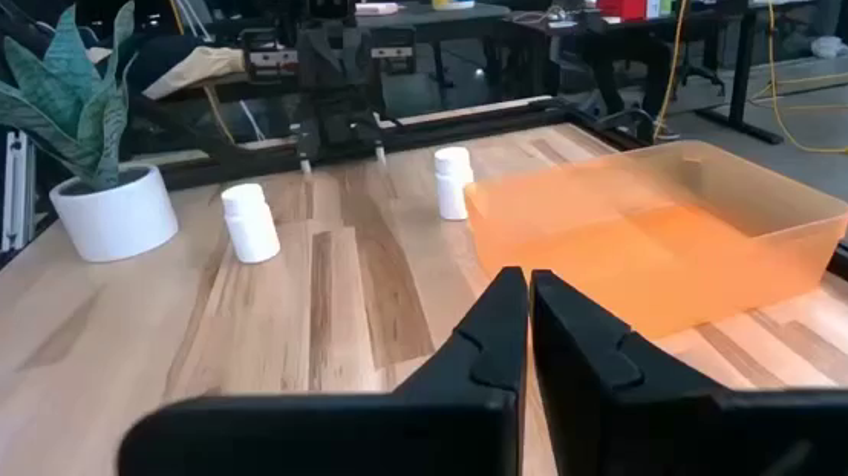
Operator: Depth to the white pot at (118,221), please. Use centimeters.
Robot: The depth of the white pot at (118,221) is 50.0 cm.
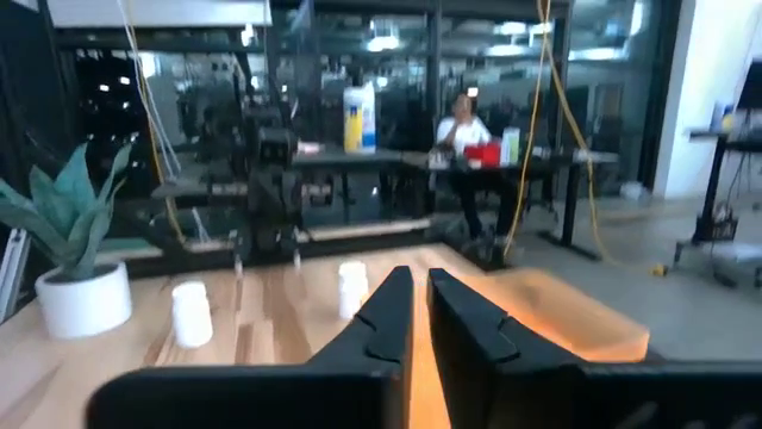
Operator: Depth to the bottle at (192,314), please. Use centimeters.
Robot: The depth of the bottle at (192,314) is 47.1 cm.
